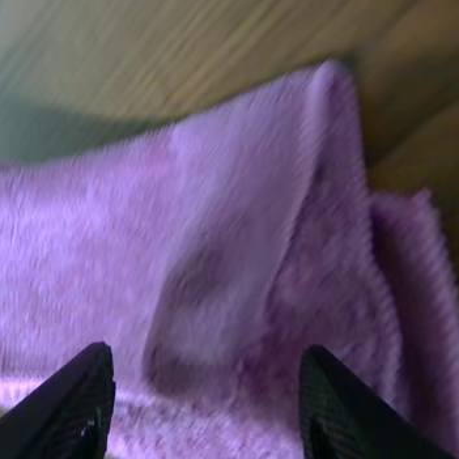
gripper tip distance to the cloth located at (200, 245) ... 0.049 m
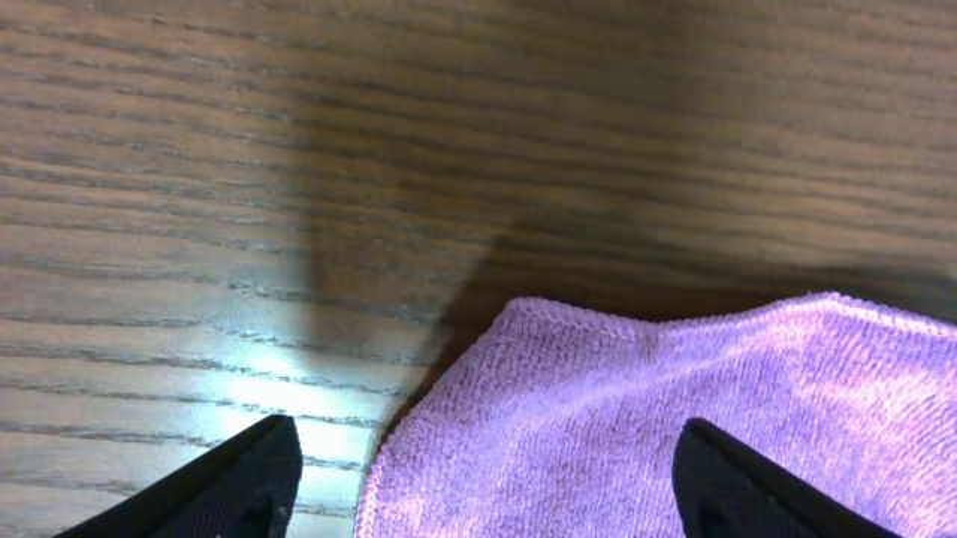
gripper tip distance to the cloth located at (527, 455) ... 0.049 m
